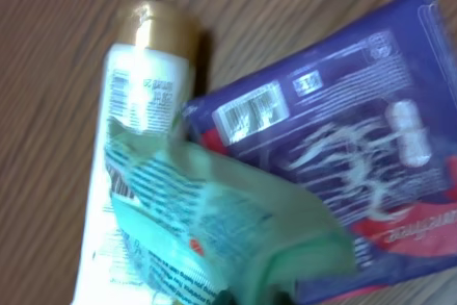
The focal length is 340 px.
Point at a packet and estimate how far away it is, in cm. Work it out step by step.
Pixel: (355, 119)
Opposite edges: (305, 49), (403, 280)
Span in pixels = √((403 - 305)² + (280 - 49)²) = 251 px
Real span ≈ 13.0 cm
Distance = focal length × real span / span in pixels = 340 × 13.0 / 251 = 17.6 cm
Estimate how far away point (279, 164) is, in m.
0.175
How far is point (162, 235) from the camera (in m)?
0.121
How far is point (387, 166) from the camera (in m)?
0.169
